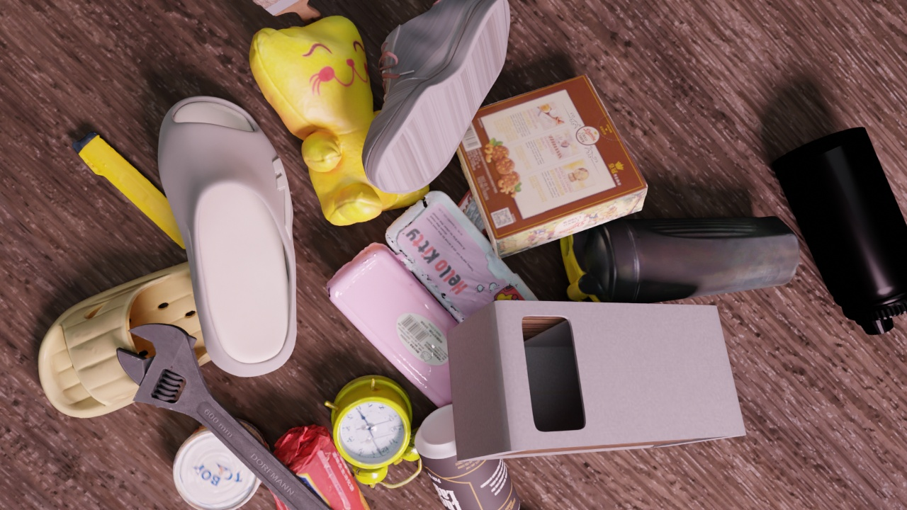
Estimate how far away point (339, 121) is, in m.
0.57
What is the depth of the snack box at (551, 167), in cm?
61.5
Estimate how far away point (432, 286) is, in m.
0.62
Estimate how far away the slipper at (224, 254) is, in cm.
58.0
